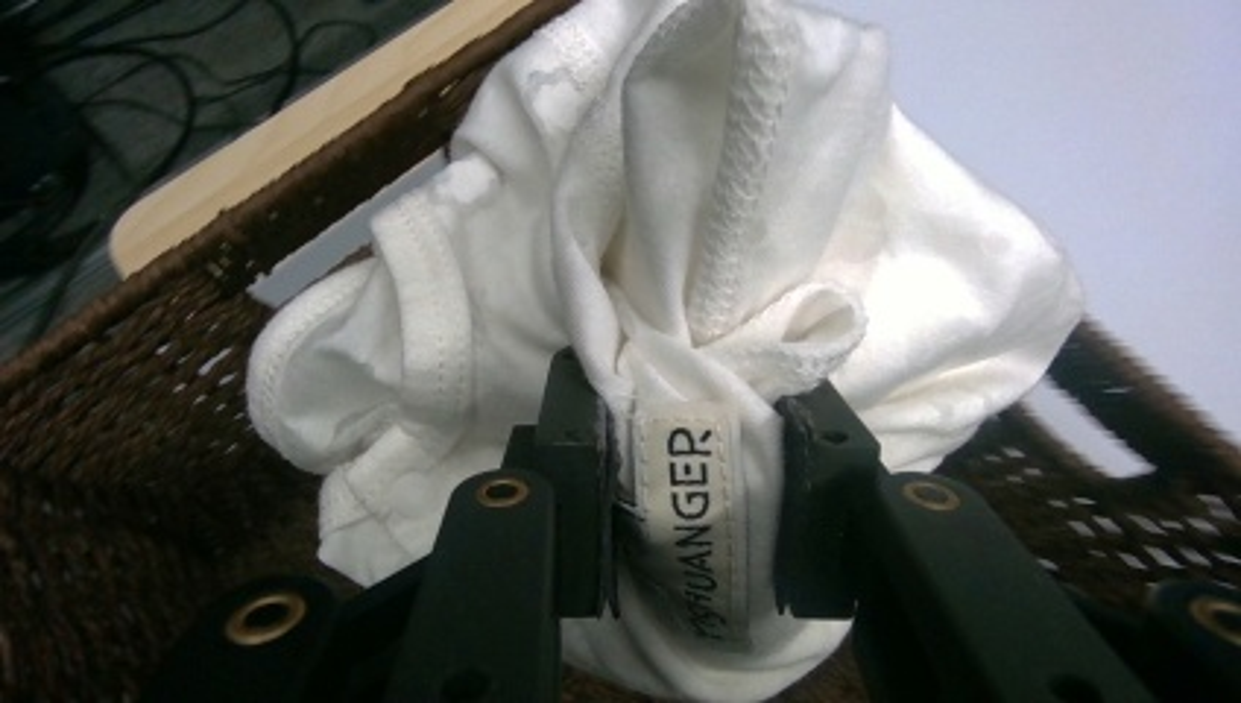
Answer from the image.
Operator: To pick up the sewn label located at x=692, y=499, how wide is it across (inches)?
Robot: Approx. 0.6 in.
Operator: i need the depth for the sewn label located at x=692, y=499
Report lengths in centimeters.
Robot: Approx. 8.6 cm.
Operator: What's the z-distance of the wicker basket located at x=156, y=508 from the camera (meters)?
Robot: Approx. 0.233 m.
